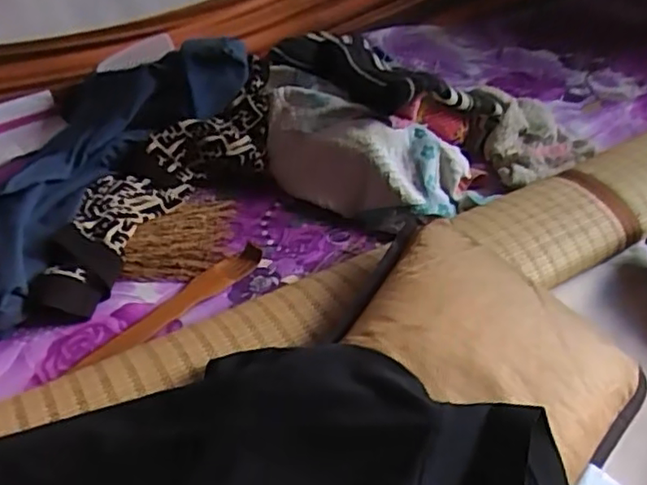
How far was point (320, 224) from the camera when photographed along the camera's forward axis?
2.688 ft

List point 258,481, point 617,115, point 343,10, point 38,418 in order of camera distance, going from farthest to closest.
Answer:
point 343,10 → point 617,115 → point 38,418 → point 258,481

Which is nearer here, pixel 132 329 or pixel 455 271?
pixel 455 271

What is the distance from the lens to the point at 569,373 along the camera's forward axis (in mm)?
539

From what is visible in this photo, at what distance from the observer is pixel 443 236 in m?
0.61

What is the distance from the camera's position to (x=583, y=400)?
0.54m

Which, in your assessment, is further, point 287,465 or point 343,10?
point 343,10

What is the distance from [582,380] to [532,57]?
0.91m

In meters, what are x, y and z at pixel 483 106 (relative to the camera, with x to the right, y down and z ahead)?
(0.225, -0.192, 0.906)

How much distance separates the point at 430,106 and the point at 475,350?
1.375 feet

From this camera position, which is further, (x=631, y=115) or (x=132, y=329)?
(x=631, y=115)

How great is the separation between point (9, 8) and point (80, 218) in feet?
1.20

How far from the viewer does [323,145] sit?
2.719 ft

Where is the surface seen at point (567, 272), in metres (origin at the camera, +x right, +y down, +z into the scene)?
(0.270, 0.033, 0.713)

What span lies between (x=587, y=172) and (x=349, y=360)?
0.47 metres

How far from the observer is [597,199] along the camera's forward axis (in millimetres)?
769

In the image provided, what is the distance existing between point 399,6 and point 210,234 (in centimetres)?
70.6

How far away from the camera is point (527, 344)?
1.754ft

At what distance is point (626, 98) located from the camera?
111.7 cm

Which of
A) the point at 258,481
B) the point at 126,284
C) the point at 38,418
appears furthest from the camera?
the point at 126,284

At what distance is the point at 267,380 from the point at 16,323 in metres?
0.32

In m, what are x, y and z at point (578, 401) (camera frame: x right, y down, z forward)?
(0.211, 0.132, 0.534)

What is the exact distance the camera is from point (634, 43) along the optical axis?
122.2 cm
